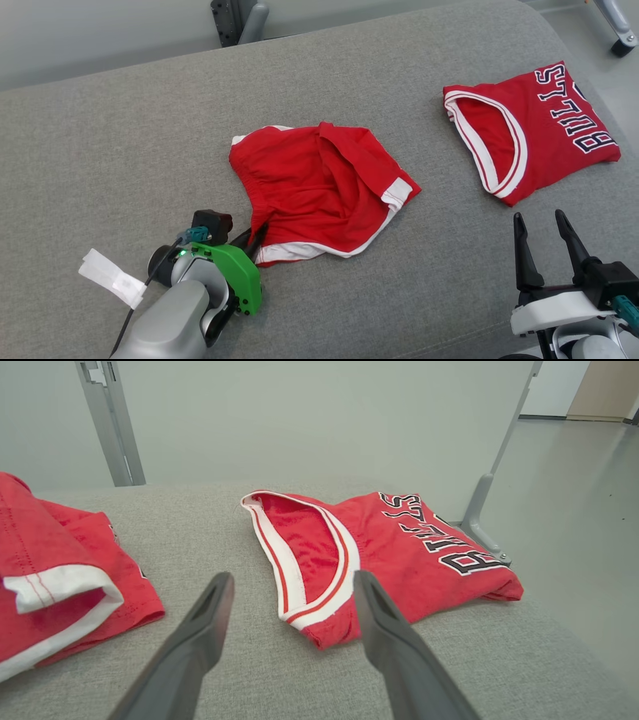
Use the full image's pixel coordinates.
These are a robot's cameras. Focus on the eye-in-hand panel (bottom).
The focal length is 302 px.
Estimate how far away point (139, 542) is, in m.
0.297
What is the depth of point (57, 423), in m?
0.617
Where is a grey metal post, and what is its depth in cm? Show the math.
Location: (105, 411)
Edge pixels: (90, 414), (126, 406)
Apparent span = sqrt((126 - 90)**2 + (414 - 406)**2) = 37 px
True span ~ 7.6 cm
Distance = focal length * true span / apparent span = 302 * 7.6 / 37 = 62.0 cm
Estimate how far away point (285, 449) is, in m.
0.742
